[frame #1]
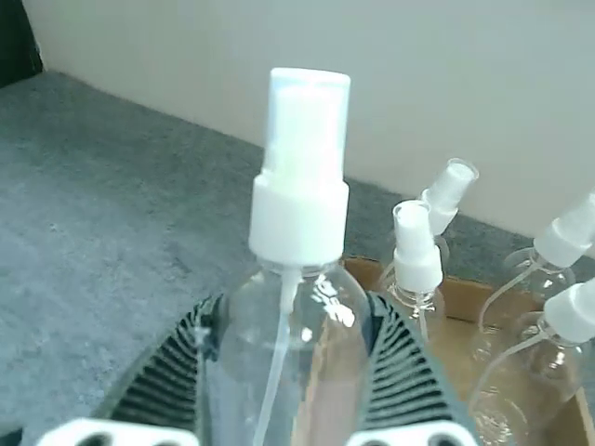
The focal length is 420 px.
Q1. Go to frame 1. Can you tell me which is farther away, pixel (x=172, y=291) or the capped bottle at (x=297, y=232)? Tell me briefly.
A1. Pixel (x=172, y=291) is further away.

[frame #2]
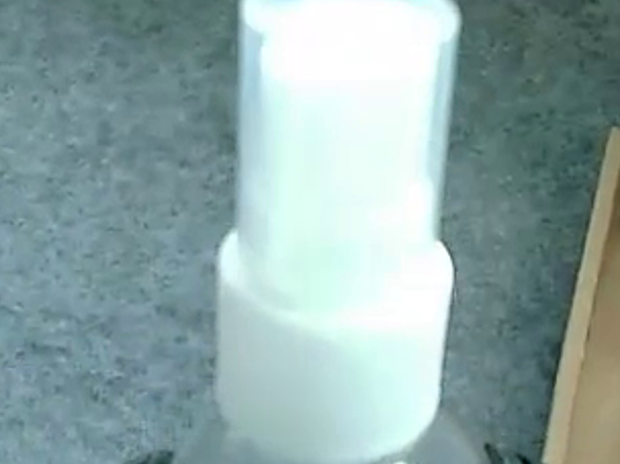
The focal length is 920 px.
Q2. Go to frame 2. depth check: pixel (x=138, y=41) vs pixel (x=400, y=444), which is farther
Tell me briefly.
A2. The more distant is pixel (x=138, y=41).

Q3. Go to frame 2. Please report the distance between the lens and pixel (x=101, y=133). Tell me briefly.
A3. Close to 362 millimeters.

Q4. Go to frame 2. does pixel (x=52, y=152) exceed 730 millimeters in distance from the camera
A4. No.

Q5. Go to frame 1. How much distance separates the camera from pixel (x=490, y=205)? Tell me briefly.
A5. 403 millimeters, roughly.

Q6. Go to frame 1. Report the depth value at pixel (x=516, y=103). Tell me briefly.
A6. 342 millimeters, roughly.

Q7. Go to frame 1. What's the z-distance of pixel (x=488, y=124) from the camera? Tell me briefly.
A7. Looks like 362 millimeters.

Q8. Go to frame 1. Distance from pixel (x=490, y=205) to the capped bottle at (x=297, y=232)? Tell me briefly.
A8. About 358 millimeters apart.

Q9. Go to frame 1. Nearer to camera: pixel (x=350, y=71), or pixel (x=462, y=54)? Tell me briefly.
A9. Pixel (x=462, y=54) sits closer.

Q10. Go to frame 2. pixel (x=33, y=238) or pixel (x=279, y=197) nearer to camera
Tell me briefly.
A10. pixel (x=279, y=197)

